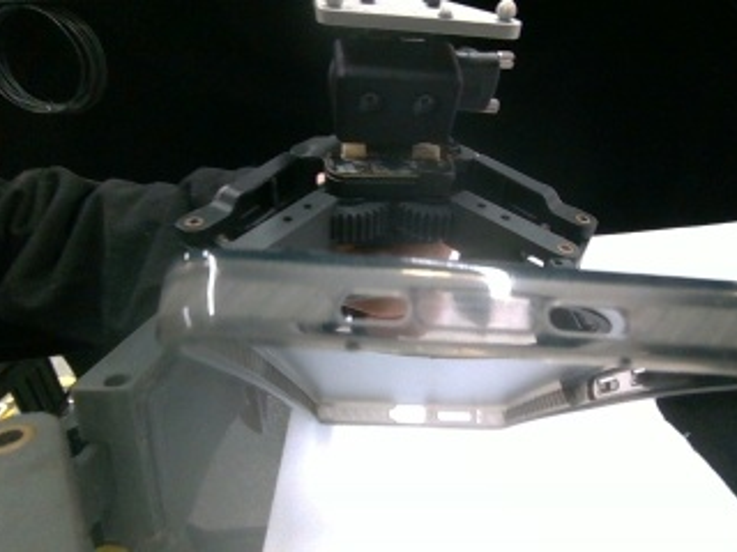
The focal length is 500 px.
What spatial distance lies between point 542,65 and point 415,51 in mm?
1032

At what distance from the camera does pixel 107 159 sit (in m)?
1.10

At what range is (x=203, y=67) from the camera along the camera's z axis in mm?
1034

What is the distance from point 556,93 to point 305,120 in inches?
21.78

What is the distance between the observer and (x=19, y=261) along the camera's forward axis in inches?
13.68

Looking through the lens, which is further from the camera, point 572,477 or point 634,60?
point 634,60

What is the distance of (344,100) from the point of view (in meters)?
0.16

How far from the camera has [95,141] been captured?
108.6 cm

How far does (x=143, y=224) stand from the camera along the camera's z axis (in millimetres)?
341

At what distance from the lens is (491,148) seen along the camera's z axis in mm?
1108

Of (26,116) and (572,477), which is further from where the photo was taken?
(26,116)

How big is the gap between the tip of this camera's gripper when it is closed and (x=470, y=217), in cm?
6.9

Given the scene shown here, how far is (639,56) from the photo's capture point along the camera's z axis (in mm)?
1075

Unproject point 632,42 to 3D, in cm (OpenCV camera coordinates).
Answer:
(58.2, -51.6, 106.1)

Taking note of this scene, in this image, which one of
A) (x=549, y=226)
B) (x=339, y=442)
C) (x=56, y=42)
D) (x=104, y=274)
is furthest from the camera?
(x=56, y=42)

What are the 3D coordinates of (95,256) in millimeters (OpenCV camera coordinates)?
(-184, -13, 351)

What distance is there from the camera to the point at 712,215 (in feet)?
4.18

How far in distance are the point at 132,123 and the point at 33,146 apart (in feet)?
0.69

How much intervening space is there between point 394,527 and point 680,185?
1.30 meters

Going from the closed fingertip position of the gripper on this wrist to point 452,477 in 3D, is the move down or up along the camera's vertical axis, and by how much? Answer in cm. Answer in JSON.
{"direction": "down", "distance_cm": 10.4}

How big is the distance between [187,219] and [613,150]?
1.21m

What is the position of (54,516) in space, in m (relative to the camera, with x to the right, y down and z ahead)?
(-0.030, 0.023, 0.050)

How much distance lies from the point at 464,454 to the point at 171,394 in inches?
9.61

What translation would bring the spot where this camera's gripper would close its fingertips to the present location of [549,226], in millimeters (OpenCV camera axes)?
(49, -24, 64)

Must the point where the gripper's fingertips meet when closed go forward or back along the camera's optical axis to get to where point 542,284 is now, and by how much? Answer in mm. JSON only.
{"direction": "back", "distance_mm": 55}

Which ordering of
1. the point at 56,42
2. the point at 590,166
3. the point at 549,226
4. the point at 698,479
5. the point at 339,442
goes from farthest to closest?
the point at 590,166, the point at 56,42, the point at 339,442, the point at 698,479, the point at 549,226
